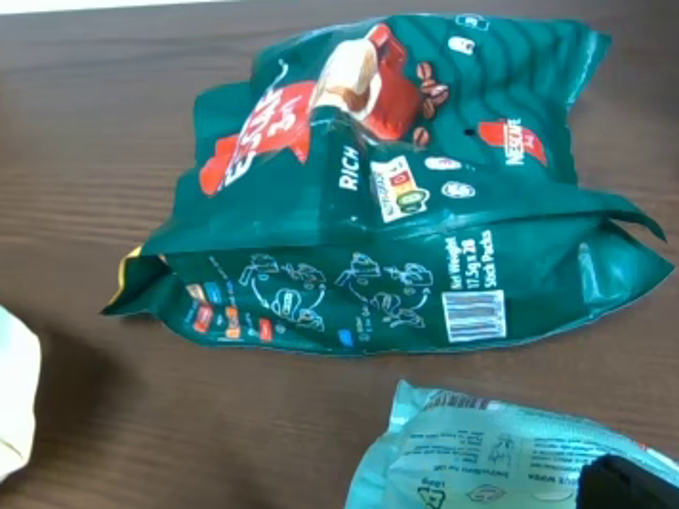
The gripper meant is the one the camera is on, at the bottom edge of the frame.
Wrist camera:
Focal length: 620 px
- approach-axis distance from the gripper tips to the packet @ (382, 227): 5.7 inches
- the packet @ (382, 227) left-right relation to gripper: right
